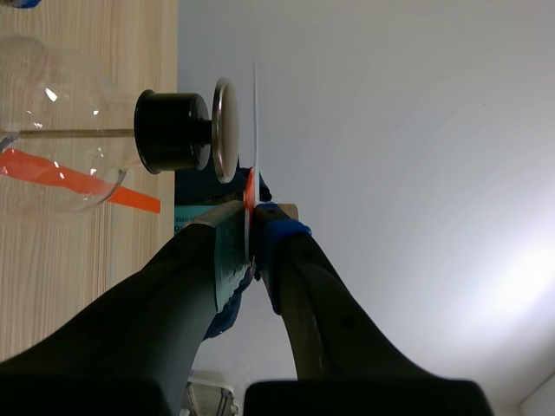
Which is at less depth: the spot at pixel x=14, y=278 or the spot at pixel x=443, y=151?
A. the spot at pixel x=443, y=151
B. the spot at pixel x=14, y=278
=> B
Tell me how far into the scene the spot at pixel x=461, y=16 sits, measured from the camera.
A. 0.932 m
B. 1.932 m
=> A
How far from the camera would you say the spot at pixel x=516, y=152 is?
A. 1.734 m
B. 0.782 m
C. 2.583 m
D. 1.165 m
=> D
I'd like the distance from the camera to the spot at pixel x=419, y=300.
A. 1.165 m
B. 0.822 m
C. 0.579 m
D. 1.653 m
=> D
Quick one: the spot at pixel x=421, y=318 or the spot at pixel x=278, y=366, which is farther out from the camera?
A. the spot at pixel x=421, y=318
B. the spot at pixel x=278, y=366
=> B
